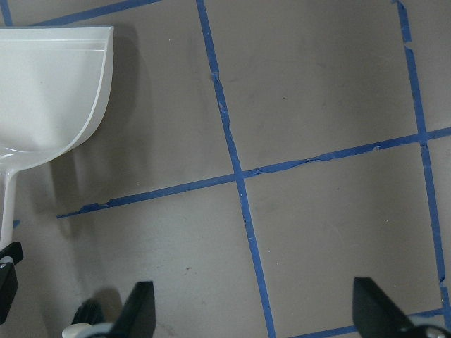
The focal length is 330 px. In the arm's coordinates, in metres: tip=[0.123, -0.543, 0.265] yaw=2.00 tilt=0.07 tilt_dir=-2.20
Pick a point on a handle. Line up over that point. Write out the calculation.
Handle: at (8, 176)
Going straight down, the gripper lands at: (243, 201)
Gap right in the picture ~ -0.271 m
Gap up in the picture ~ 0.044 m
Picture right, in the arm's axes = (cos(yaw), sin(yaw)) = (cos(2.00), sin(2.00)) = (-0.416, 0.909)
Picture up, in the arm's axes = (-sin(yaw), cos(yaw)) = (-0.909, -0.416)
Move = gap right * picture right + gap up * picture up = -0.271 * (-0.416, 0.909) + 0.044 * (-0.909, -0.416) = (0.073, -0.265) m
Goal = tip + move = (0.123, -0.543) + (0.073, -0.265) = (0.196, -0.808) m
Length of the move = sqrt(0.073**2 + (-0.265)**2) = 0.275 m
Lined up already (within 0.02 m)? 0.275 >= 0.02, so no
